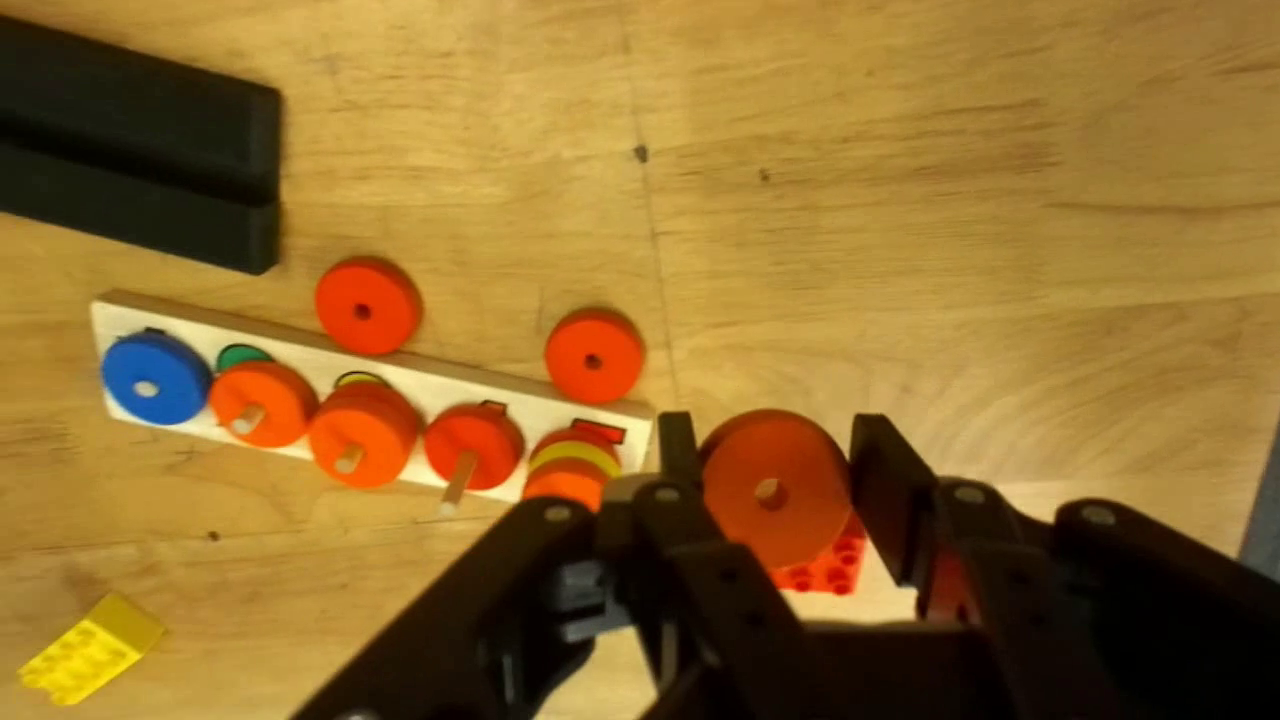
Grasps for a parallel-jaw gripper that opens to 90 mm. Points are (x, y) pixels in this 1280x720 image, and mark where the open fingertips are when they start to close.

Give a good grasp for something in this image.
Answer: [[429, 516], [521, 372]]

